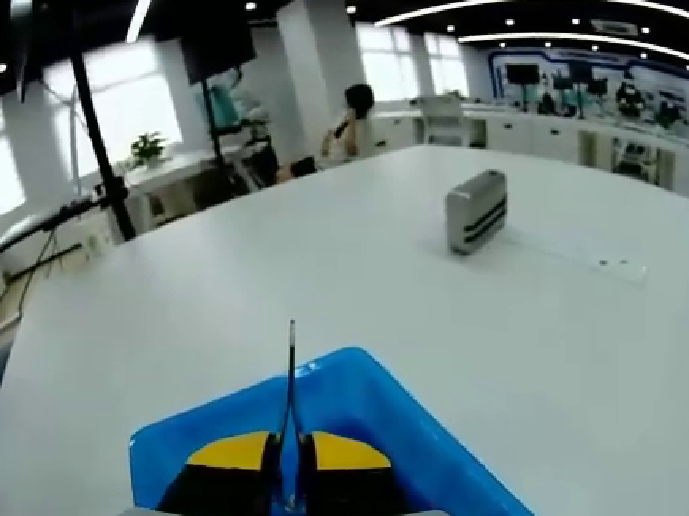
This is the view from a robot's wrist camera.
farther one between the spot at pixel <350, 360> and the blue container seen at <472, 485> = the spot at pixel <350, 360>
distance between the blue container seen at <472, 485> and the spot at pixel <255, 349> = 19 cm
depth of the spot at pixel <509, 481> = 13 cm
